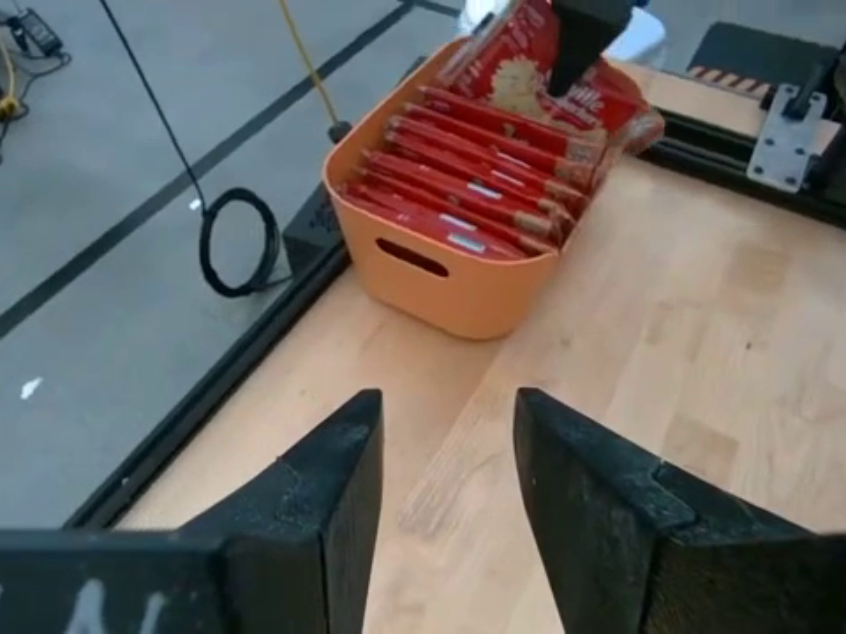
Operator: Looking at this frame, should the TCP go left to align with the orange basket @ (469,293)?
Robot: No.
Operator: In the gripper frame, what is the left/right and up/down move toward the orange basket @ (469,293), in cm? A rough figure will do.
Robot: Right: 4 cm, down: 6 cm.
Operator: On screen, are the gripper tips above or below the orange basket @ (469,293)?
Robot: Below.
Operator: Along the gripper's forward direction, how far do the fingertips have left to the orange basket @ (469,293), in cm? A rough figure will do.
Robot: About 29 cm.
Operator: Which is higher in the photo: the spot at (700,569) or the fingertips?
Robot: The fingertips.
